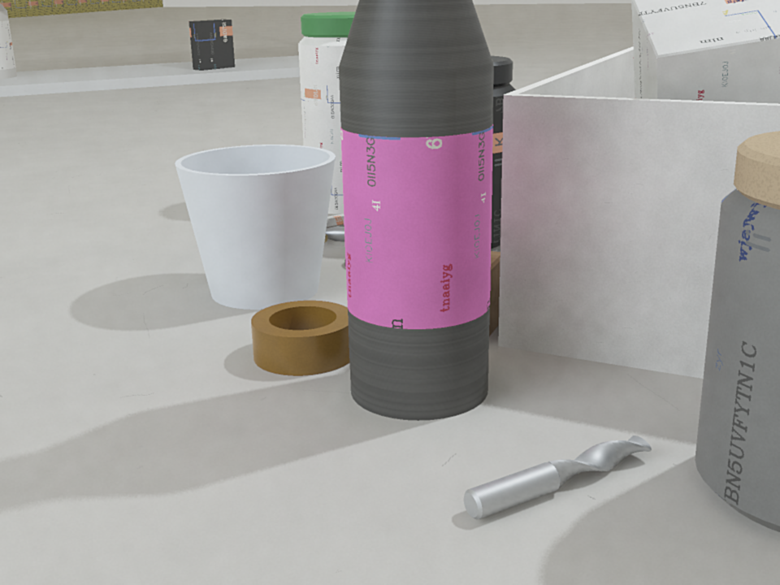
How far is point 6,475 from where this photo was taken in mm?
337

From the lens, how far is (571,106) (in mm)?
392

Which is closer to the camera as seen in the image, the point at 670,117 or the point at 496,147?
the point at 670,117

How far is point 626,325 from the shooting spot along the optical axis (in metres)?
0.412

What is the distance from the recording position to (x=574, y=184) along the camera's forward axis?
0.402 meters

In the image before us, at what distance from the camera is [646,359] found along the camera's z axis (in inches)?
16.24

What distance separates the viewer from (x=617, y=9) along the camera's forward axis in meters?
4.002

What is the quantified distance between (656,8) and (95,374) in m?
0.306

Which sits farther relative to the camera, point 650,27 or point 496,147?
point 496,147

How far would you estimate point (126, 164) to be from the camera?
0.894 metres

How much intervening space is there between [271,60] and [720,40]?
1475 mm

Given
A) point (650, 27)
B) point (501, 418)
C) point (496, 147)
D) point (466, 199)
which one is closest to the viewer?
point (466, 199)

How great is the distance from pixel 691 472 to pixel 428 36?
182mm

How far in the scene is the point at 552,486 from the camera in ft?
1.026

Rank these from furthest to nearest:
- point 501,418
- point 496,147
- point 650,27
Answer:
1. point 496,147
2. point 650,27
3. point 501,418

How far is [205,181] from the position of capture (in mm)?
468

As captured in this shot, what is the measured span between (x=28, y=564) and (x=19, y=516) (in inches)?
1.19

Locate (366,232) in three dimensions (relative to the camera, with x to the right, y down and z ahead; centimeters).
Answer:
(-0.9, -2.3, 35.3)

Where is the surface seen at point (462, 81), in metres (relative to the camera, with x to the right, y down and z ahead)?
(0.026, -0.076, 0.331)

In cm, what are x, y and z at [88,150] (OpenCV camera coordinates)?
(-32.1, -15.1, 97.0)

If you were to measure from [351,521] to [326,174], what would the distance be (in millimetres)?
232

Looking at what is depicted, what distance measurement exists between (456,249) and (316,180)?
152 millimetres

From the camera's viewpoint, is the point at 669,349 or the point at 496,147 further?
the point at 496,147
